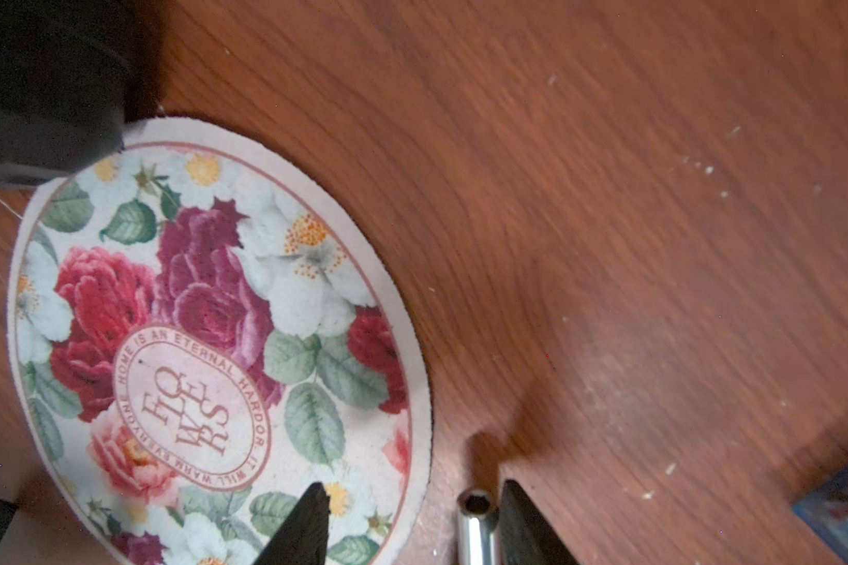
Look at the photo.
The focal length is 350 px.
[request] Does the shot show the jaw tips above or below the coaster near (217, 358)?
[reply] below
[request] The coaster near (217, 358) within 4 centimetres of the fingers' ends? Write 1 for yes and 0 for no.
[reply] 0
